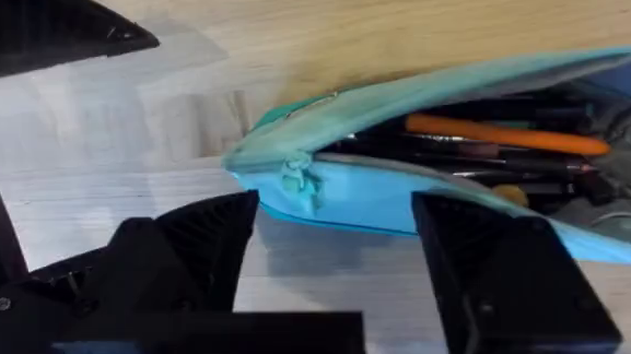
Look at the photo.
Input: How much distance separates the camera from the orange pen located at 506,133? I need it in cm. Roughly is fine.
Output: 22 centimeters.
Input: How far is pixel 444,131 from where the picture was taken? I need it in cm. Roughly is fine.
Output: 22 centimeters.
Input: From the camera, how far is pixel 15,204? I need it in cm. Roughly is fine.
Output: 33 centimeters.
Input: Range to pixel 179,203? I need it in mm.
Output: 306 millimeters.
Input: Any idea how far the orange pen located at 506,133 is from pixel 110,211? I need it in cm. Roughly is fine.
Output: 29 centimeters.
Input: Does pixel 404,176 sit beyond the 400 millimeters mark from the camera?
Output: No.
